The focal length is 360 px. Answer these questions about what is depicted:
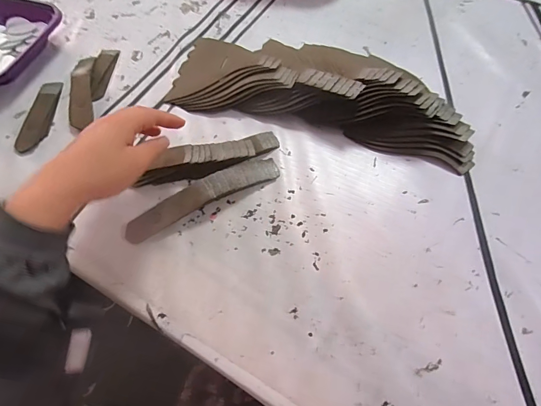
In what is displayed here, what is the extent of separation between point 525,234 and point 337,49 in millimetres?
363

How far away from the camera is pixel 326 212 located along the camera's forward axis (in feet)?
1.362

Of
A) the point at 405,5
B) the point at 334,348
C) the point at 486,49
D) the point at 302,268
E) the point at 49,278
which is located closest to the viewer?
the point at 49,278

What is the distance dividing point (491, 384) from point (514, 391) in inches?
0.75

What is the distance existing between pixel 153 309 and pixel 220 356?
3.37 inches

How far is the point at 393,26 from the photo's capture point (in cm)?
57.5

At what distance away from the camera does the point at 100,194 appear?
31.6 centimetres

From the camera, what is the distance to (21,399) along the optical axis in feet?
0.945

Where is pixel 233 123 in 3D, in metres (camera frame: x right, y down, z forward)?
(-0.051, -0.107, 0.489)

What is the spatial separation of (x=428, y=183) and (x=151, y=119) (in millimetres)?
317

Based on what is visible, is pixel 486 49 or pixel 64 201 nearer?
pixel 64 201

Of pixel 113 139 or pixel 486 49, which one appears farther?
pixel 486 49

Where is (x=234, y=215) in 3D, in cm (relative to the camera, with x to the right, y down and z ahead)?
(-4.1, 1.5, 41.9)

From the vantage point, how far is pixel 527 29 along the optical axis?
0.550 metres

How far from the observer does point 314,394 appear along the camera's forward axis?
0.327 meters

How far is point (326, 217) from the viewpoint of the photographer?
16.23 inches

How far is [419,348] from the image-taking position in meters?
0.342

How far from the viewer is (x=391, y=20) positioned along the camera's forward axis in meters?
0.584

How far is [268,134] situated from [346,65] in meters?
0.147

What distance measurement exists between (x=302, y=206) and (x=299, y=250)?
0.181 ft

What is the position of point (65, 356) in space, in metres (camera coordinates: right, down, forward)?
(-0.177, 0.133, 0.312)

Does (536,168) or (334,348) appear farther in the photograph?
(536,168)

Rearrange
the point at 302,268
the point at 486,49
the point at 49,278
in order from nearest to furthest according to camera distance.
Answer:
the point at 49,278 → the point at 302,268 → the point at 486,49
